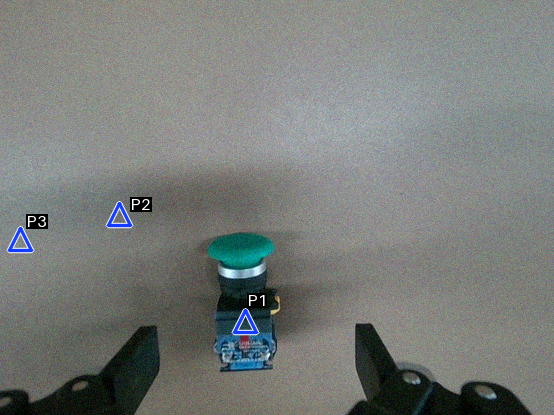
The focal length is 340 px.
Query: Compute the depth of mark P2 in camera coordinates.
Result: 8.2 inches.
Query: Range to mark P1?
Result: 7.6 inches.
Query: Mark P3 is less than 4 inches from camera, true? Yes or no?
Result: No.
